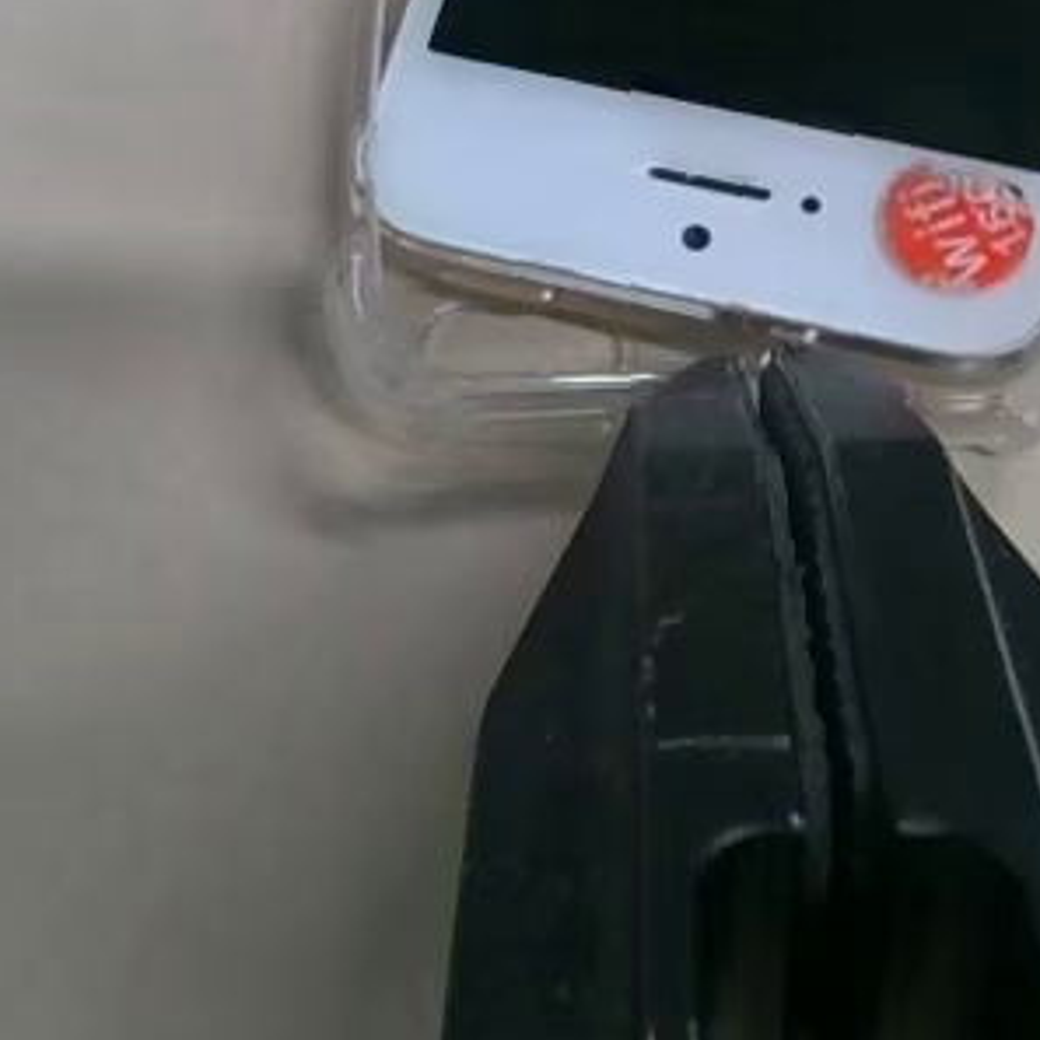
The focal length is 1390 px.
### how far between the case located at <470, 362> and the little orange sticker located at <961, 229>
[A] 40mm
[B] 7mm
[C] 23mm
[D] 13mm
[A] 40mm

